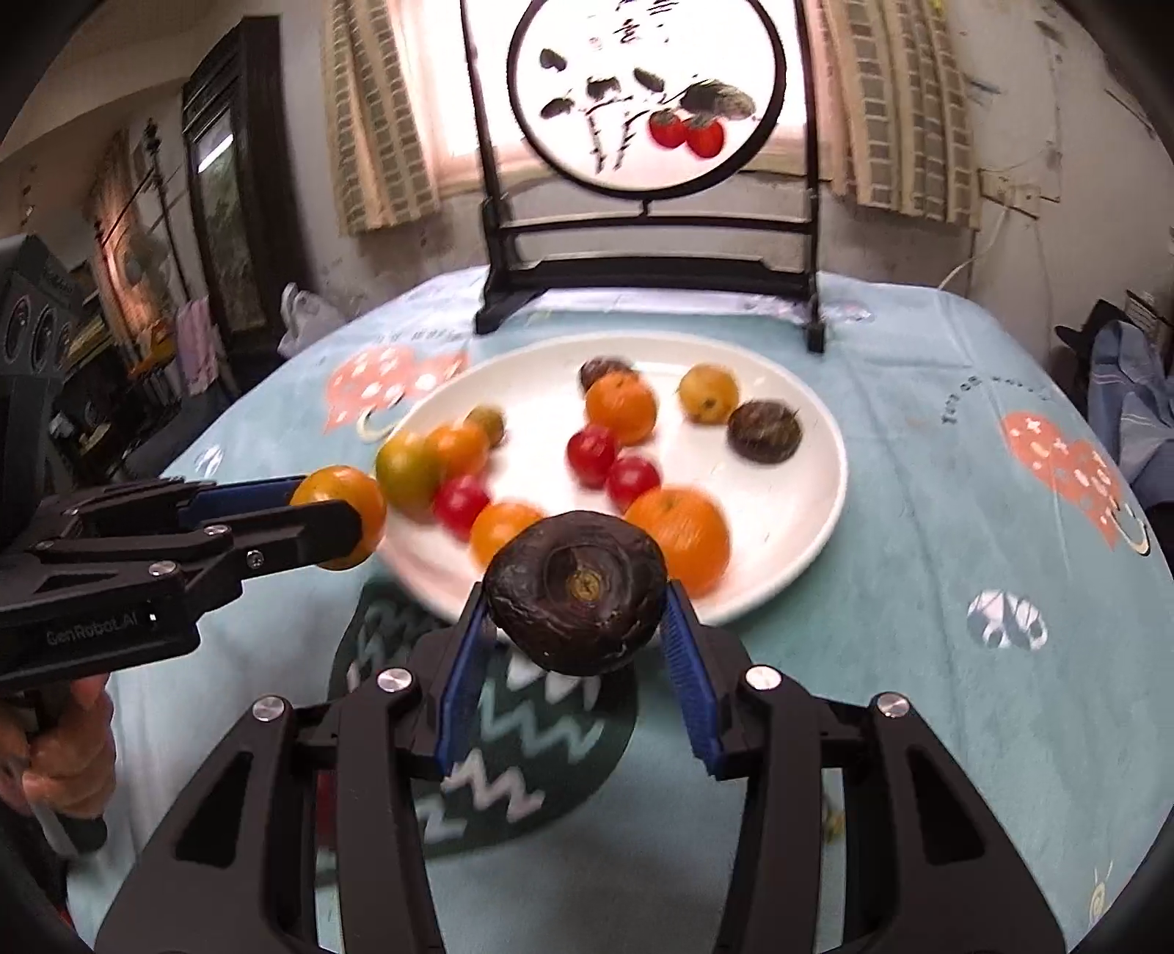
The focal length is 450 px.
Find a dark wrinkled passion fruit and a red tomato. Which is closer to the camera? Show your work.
Dark wrinkled passion fruit: at (577, 588), depth ≈ 10.8 cm
Red tomato: at (593, 448), depth ≈ 22.9 cm
Depths: 10.8 < 22.9
Answer: dark wrinkled passion fruit
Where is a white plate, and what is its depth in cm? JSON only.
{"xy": [780, 511], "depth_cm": 20.8}
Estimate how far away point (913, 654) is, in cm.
14.0
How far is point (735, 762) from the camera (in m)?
0.06
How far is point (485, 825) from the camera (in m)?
0.12
